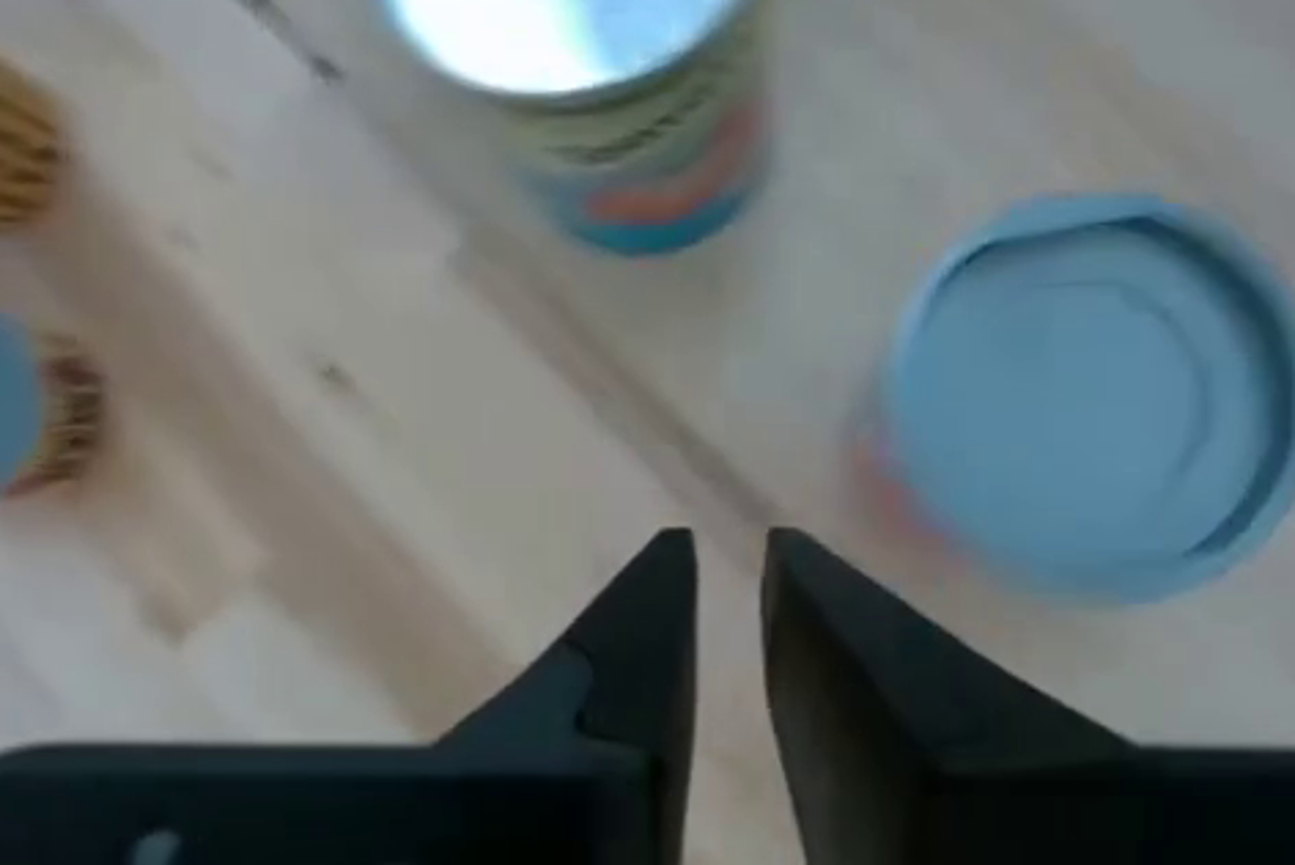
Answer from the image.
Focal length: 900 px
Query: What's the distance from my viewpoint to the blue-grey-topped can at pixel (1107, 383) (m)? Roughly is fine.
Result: 0.15m.
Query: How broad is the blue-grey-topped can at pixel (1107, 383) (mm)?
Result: 63mm.
